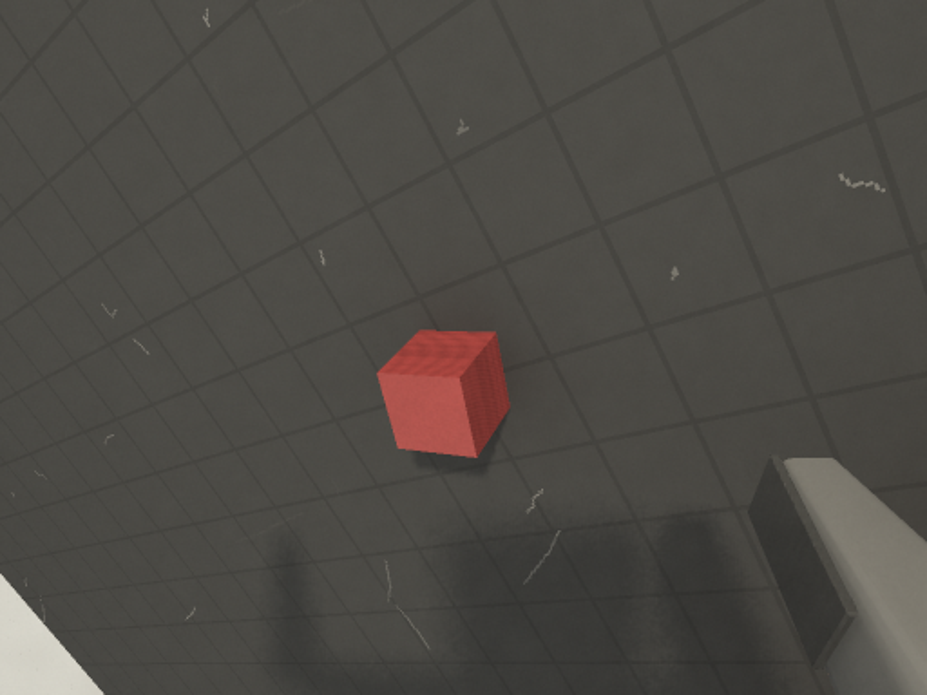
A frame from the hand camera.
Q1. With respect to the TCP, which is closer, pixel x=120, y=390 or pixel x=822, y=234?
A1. Pixel x=822, y=234.

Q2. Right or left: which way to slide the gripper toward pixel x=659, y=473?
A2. Right.

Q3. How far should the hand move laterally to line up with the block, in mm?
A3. Right 9 mm.

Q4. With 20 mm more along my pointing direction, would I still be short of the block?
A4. Yes.

